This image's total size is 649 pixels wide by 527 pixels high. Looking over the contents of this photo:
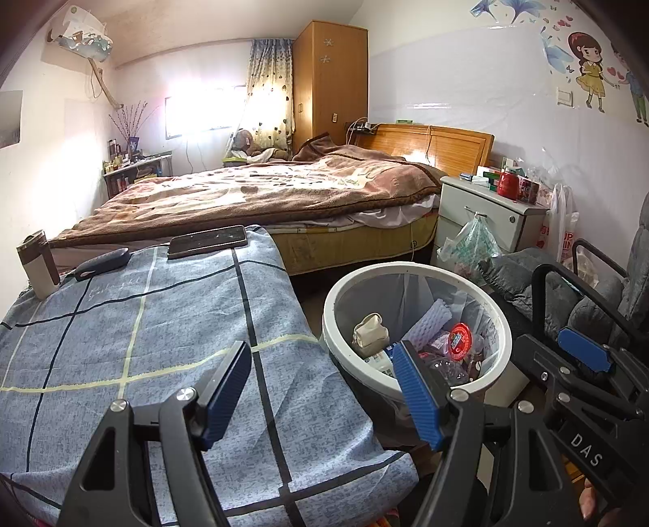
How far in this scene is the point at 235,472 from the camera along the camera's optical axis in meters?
0.131

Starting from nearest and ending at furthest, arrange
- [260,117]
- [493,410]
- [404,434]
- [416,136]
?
[493,410]
[404,434]
[416,136]
[260,117]

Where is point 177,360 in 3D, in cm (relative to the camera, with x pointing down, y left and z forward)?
(8.3, 14.7, 21.5)

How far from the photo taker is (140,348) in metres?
0.224

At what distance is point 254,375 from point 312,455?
3.56 inches

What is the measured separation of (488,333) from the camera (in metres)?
0.281

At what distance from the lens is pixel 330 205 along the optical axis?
865mm

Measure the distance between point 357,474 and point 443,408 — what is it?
9.4cm

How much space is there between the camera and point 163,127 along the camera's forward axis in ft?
6.513

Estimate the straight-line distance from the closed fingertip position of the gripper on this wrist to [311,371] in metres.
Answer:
0.099

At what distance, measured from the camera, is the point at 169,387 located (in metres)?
0.187

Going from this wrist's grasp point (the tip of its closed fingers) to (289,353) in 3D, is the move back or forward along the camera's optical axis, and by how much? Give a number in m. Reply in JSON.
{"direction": "forward", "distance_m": 0.098}

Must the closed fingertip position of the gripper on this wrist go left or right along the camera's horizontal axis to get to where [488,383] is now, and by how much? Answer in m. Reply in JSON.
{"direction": "right", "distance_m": 0.160}

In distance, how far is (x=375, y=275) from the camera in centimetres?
36.7

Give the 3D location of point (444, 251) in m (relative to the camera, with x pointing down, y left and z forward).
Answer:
(-0.108, -0.472, 0.870)

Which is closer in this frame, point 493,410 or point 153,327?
point 493,410

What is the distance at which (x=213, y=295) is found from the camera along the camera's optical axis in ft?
1.007

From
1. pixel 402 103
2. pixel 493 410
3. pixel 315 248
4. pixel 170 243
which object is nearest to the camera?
pixel 493 410

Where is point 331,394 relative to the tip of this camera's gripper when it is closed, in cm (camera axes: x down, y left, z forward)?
(6.4, -0.9, 6.9)

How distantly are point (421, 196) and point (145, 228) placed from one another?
3.449ft

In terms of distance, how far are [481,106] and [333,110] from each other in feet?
4.472

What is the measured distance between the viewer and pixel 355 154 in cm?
165.9

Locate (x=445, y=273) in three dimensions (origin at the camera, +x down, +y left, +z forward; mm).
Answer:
(-9, -192, 354)

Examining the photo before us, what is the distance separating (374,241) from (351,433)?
82.4 centimetres

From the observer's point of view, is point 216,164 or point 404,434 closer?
point 404,434

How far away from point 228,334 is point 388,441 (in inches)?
8.77

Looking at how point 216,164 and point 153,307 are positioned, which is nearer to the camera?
point 153,307
